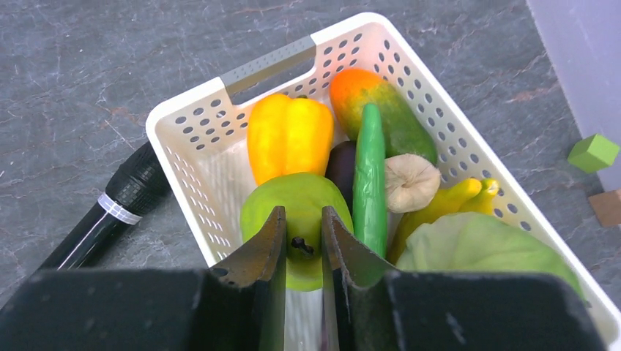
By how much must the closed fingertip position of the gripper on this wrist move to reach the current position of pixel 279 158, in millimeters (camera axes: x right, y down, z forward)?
(-21, -31, 93)

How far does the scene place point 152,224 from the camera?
0.937ft

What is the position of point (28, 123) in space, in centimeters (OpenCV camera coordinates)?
(-27.8, -5.2, 31.1)

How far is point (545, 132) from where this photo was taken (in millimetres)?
328

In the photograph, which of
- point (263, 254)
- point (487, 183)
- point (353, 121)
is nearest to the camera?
point (263, 254)

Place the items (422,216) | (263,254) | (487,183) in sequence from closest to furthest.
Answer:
(263,254) → (487,183) → (422,216)

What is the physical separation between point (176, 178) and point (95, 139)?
15.9cm

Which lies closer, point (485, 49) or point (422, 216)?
point (422, 216)

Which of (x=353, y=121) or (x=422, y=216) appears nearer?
(x=422, y=216)

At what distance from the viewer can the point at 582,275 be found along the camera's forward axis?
20.6 centimetres

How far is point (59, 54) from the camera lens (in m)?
0.336

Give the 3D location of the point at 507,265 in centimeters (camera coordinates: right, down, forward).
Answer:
(10.5, 4.7, 16.5)

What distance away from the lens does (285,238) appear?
0.112 metres

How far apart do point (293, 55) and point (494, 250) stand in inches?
7.55

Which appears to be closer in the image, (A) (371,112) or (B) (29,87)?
(A) (371,112)

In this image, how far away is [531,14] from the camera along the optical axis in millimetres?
377

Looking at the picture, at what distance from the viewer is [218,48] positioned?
0.345m

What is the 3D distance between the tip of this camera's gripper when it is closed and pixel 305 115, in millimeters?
118

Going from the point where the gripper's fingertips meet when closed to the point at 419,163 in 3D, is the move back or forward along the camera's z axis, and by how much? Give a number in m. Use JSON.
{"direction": "forward", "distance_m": 0.075}

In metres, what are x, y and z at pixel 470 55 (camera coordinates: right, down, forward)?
(0.182, -0.136, 0.354)

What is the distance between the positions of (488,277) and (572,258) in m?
0.235

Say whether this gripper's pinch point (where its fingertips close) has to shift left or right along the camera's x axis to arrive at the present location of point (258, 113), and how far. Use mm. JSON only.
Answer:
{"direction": "left", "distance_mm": 38}

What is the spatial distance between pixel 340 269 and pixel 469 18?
0.405m

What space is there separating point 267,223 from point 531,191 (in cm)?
30.1

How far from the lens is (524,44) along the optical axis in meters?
0.362

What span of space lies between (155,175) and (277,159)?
10.4cm

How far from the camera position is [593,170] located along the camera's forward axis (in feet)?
1.010
